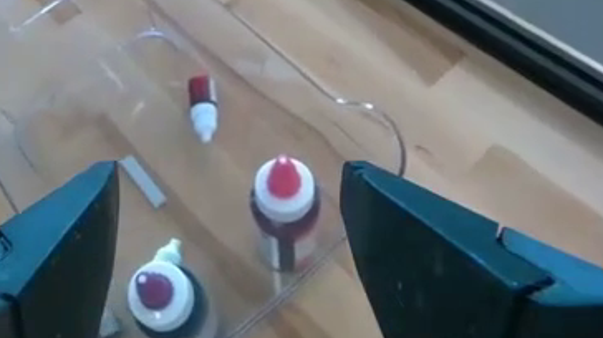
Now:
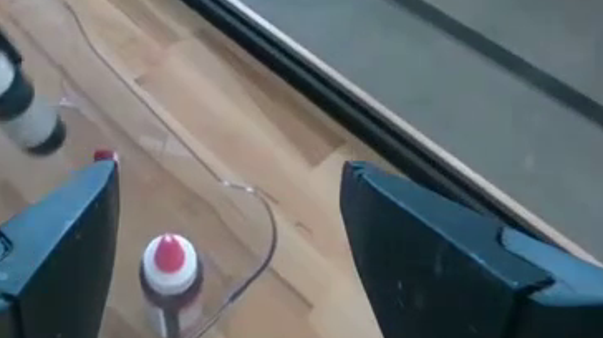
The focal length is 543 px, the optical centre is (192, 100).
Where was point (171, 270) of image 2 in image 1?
[286, 196]
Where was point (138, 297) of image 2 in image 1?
[249, 226]
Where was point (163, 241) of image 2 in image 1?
[277, 163]
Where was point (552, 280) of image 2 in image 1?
on the gripper
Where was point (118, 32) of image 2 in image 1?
out of view
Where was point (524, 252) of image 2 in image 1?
on the gripper
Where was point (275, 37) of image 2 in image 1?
out of view
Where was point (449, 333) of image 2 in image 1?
on the gripper
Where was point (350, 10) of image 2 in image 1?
out of view
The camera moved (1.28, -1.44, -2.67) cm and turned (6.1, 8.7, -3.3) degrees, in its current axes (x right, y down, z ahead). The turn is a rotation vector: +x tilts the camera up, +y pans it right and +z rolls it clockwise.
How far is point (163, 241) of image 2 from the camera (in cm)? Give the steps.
Same point in image 1: (277, 163)
Lens distortion: small
Corrected for the turn = (277, 163) rotated by (-6.1, -8.7, 3.3) degrees = (189, 224)
Shift in x = 189 - 163 = 26 px
Pixels from centre = 189 - 192 = -3 px
Depth = (focal length * move right - pixels from centre * move ahead) / shift = (543 * 1.28 - (-3) * (-2.67)) / 26 = (695.04 - 8.01) / 26 = 687.03 / 26 = 26.4 cm
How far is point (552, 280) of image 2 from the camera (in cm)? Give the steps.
Same point in image 1: it moves with the camera, so can't triangulate
Depth by eye: about 6.2 cm
